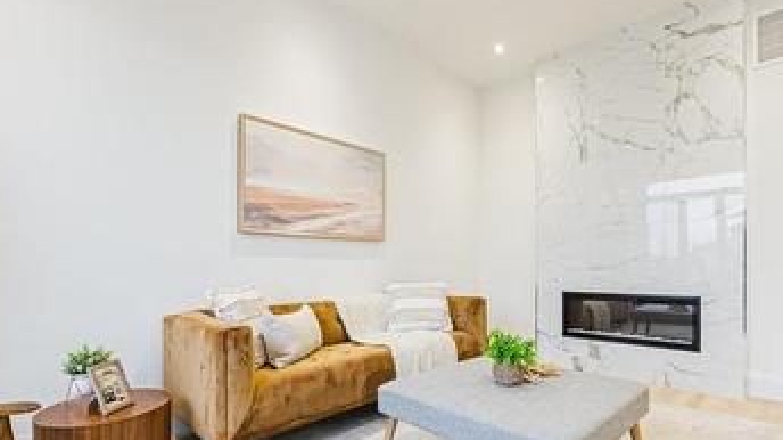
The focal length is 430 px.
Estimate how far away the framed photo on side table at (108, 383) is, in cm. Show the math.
Edges: (100, 362), (118, 411)
Physical size: about 21.4 cm
Apparent size = sqrt((118 - 100)^2 + (411 - 362)^2) = 52 px
Distance from the camera = focal length * physical size / apparent size = 430 * 21.4 / 52 = 177.0 cm
